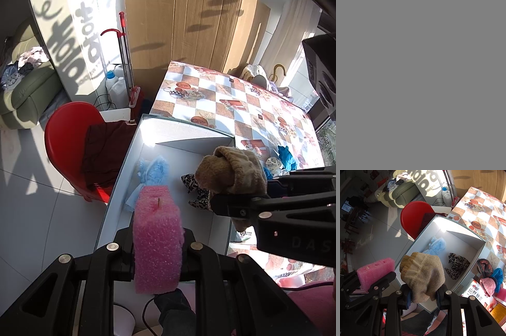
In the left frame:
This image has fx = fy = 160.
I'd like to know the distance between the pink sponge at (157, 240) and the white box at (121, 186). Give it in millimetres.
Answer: 240
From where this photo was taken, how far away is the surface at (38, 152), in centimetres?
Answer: 96.9
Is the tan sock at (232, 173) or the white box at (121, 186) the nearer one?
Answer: tan sock
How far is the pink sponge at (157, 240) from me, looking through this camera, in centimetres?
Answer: 5.9
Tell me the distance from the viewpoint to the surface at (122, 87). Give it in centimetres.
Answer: 98.5
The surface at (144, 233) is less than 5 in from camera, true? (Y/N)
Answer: Y
